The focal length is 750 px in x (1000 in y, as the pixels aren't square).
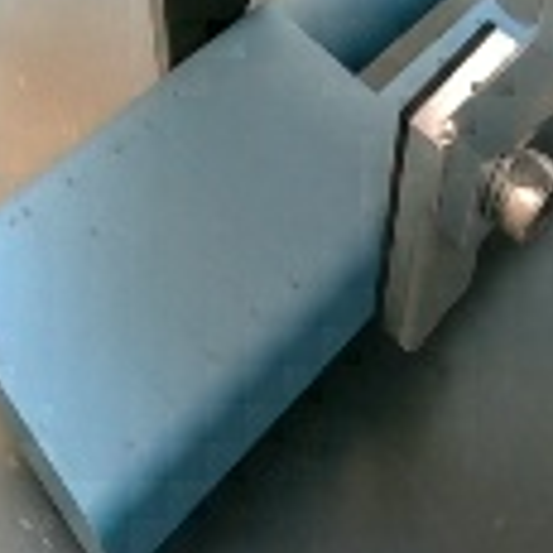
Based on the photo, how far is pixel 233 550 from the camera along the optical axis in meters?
0.130

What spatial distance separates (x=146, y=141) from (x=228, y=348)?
3.8 cm

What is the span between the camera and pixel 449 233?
12.4 centimetres

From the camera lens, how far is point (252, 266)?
0.130 metres

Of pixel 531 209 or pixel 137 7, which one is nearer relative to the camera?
pixel 531 209

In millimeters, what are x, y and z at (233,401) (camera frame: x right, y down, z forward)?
(-7, 15, 122)

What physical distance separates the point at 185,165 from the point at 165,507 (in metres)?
0.048

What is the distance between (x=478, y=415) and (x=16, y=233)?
0.294 ft

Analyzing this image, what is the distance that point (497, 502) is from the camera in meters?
0.136

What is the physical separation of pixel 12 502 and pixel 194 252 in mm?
48

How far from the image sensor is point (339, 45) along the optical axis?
168 millimetres

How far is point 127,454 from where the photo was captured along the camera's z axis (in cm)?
11.4

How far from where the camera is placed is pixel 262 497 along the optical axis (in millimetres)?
136

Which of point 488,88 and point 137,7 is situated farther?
point 137,7

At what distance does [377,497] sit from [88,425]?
5.3cm

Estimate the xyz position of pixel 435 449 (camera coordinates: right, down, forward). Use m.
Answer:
(0.030, 0.025, 0.141)

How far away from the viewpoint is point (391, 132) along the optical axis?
145 mm

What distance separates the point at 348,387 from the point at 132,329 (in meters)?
0.046

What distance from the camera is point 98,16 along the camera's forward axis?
0.200 meters

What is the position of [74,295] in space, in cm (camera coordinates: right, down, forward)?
(-3.4, 0.3, 12.7)
